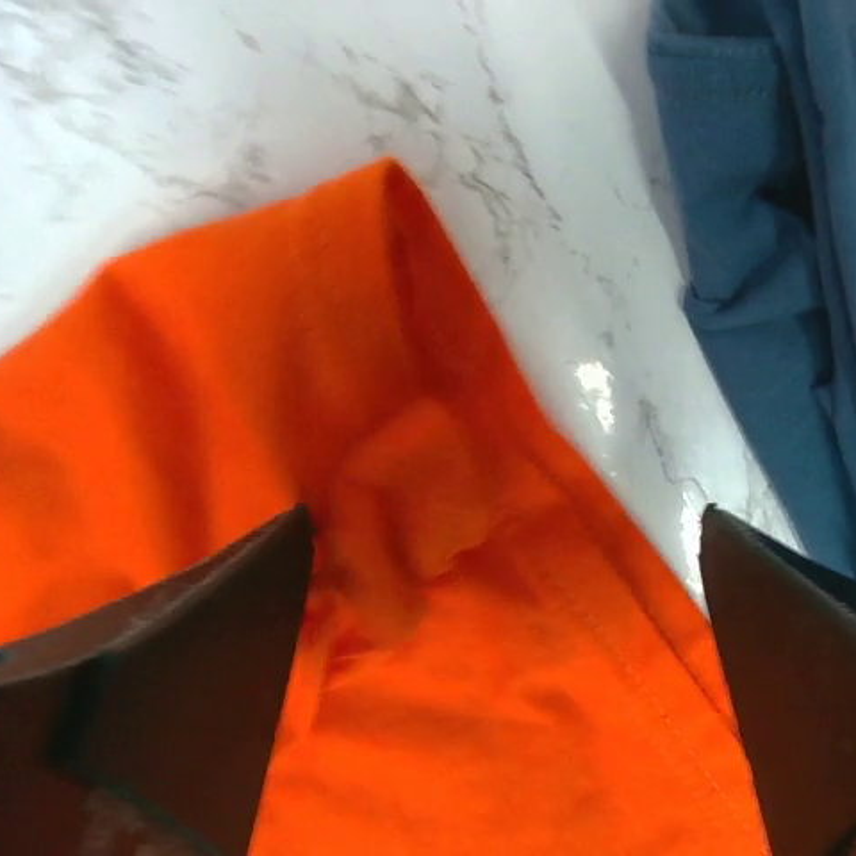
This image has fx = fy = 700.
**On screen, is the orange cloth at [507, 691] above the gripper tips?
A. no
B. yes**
A.

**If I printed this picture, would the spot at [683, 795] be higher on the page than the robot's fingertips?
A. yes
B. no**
B.

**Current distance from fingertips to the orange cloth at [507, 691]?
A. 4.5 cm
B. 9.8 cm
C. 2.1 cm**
A.

